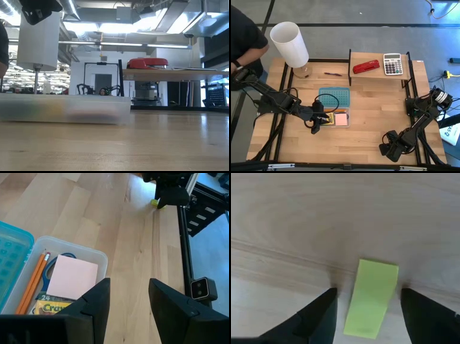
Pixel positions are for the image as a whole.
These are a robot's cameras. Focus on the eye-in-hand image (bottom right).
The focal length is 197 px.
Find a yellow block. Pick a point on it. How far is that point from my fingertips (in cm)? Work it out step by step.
Where the fingertips would meet: at (371, 296), depth ≈ 10.9 cm
Yellow block: at (370, 298), depth ≈ 10.5 cm
Forward = object depth - fingertip depth = 10.5 - 10.9 = -0.4 cm
Right of the fingertips ≈ -0.1 cm
Down from the fingertips ≈ 0.0 cm
Straight-line distance = √(forward² + right² + down²) = √((-0.4)² + (-0.1)² + 0.0²) = 0.4 cm
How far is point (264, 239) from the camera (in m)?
0.094
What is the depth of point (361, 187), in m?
0.079
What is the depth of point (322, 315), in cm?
7.1
